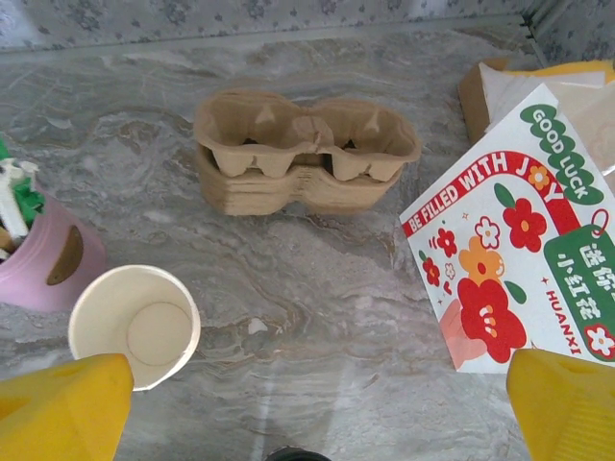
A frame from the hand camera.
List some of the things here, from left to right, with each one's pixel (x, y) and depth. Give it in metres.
pink cup: [60, 256]; 0.329 m
white paper cup: [145, 314]; 0.372 m
cardboard cup carrier: [258, 153]; 0.310 m
cardboard box: [471, 94]; 0.572 m
white floral paper bag: [512, 247]; 0.328 m

